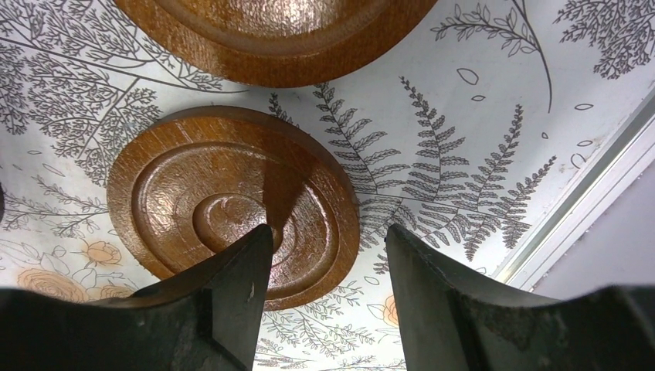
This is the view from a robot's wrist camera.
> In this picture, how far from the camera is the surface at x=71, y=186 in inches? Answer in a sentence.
From the viewpoint of this photo, the surface at x=71, y=186 is 6.0 inches away.
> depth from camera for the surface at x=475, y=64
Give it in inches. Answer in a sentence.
Looking through the camera, the surface at x=475, y=64 is about 4.4 inches away.
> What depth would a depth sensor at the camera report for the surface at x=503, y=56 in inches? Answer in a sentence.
In this image, the depth of the surface at x=503, y=56 is roughly 4.3 inches.
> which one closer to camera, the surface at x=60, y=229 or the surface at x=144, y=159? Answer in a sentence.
Comparing the surface at x=60, y=229 and the surface at x=144, y=159, the smaller distance from the camera belongs to the surface at x=144, y=159.
